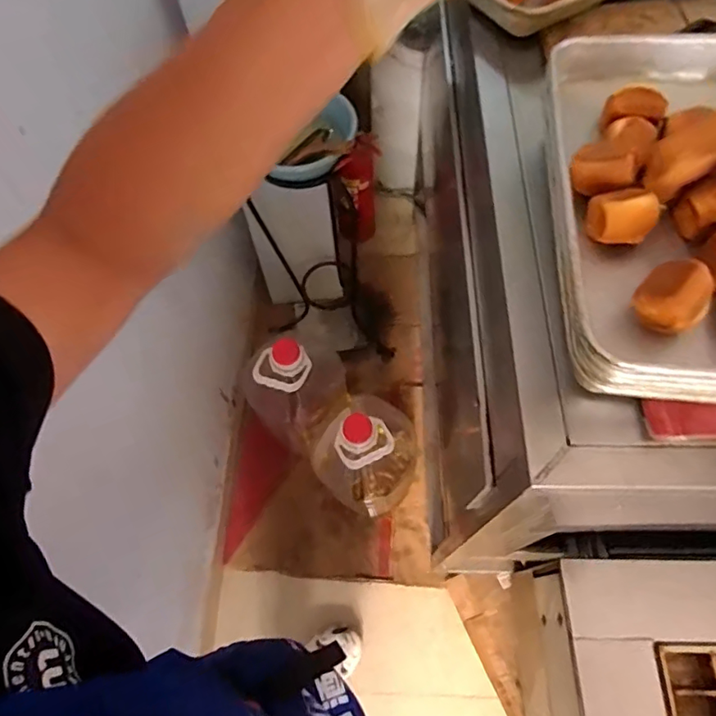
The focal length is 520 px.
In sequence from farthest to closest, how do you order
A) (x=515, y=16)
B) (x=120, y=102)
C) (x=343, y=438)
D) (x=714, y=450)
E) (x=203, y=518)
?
1. (x=203, y=518)
2. (x=343, y=438)
3. (x=515, y=16)
4. (x=714, y=450)
5. (x=120, y=102)

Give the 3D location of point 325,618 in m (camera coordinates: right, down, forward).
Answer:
(-0.084, 0.675, 1.342)

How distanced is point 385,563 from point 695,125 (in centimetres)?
121.3

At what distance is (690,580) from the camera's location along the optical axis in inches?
28.16

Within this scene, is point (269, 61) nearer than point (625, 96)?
Yes

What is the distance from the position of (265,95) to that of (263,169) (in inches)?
1.61

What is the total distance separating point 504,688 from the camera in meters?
1.27

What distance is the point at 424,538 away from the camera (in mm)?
1422

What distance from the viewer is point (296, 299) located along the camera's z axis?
173.3cm

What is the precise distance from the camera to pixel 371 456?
1052 mm

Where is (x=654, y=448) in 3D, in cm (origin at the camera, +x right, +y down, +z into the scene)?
(27.1, 8.3, 47.3)

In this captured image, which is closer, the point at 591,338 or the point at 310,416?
the point at 591,338

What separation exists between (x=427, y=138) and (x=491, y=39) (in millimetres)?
838

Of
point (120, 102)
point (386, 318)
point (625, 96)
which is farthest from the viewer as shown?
point (386, 318)

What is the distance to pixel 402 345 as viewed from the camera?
1.66 m

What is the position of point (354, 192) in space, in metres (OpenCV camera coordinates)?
(-0.012, -0.529, 1.655)

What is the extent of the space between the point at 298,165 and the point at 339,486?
761 millimetres

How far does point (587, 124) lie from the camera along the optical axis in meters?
0.63

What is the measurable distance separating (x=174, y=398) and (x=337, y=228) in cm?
78.2

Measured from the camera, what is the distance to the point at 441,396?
5.164 feet

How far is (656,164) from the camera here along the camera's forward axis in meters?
0.48

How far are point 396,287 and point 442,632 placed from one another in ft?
3.47

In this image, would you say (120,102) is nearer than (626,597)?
Yes
